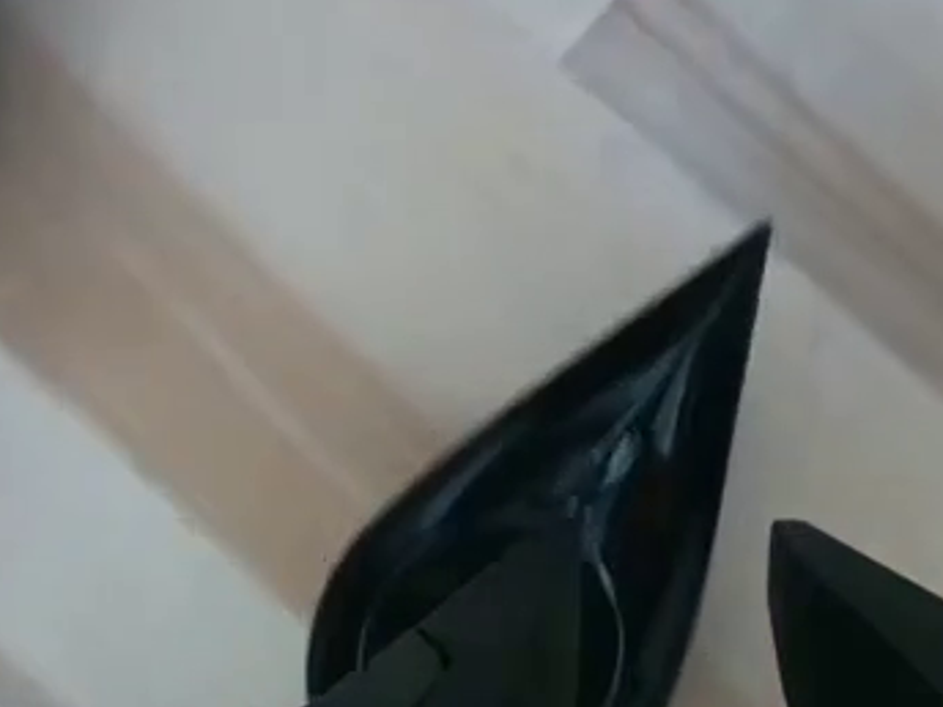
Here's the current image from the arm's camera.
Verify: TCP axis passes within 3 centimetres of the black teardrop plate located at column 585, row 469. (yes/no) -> Yes.
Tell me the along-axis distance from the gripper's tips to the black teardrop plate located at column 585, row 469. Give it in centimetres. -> 1.1 centimetres from the fingertips.
